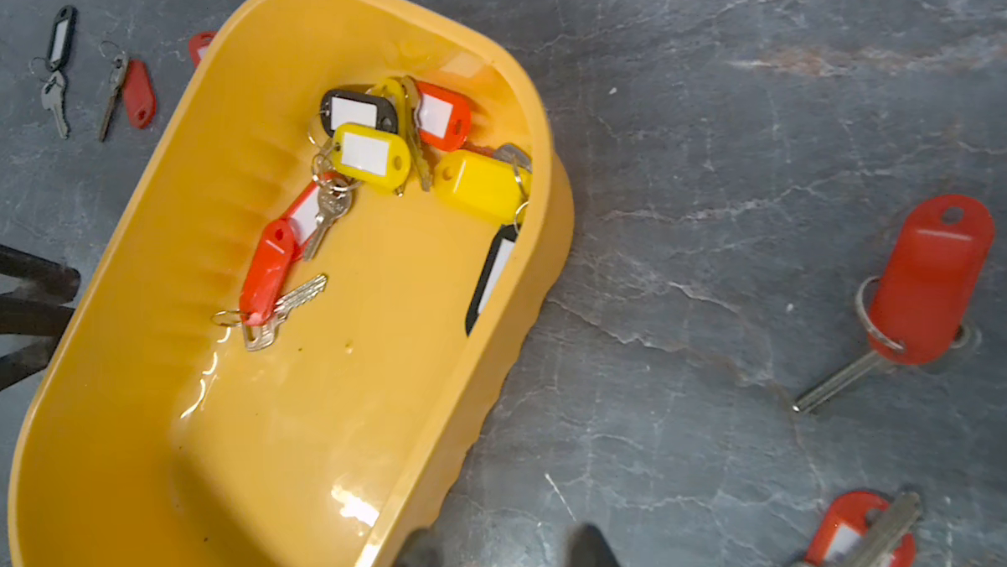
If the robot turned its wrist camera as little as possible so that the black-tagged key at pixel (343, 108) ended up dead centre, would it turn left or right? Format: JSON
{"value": "left"}

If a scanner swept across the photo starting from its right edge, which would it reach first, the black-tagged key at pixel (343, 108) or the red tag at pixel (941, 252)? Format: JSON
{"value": "the red tag"}

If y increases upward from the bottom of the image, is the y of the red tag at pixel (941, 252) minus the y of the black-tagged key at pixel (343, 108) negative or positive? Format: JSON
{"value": "negative"}

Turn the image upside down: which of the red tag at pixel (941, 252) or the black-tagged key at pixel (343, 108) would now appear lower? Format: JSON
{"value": "the black-tagged key"}

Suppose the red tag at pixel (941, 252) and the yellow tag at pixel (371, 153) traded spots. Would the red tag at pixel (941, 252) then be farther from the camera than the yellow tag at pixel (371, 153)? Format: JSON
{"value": "yes"}

